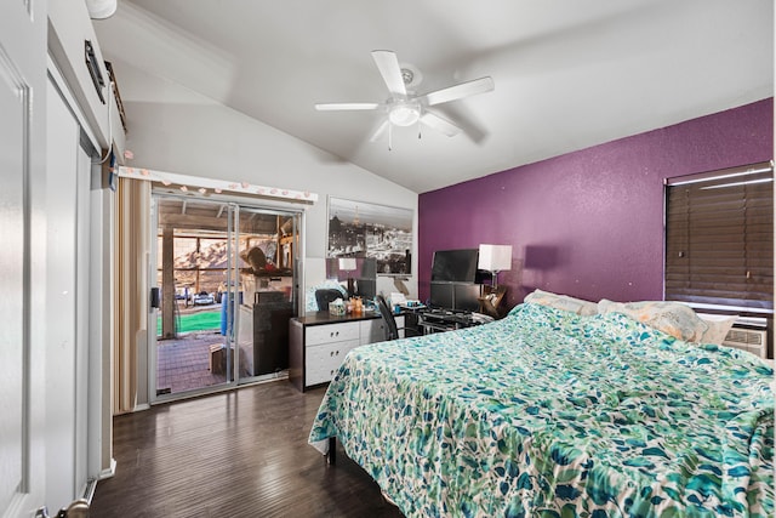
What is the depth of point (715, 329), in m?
2.209
